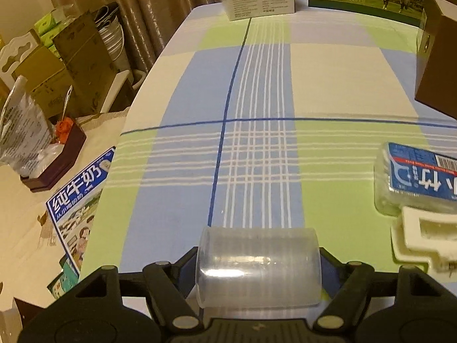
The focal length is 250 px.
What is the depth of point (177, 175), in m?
0.214
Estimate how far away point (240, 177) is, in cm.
20.7
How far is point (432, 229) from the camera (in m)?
0.143
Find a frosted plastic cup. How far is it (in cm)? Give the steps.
Pixel: (251, 267)
Endpoints: (196, 267), (321, 269)
Apparent span = √((321 - 196)² + (269 - 267)²) = 125 px
Actual span ≈ 6.7 cm
Depth = focal length × actual span / apparent span = 250 × 6.7 / 125 = 13.4 cm
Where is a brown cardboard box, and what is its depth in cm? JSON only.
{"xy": [87, 68], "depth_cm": 72.2}
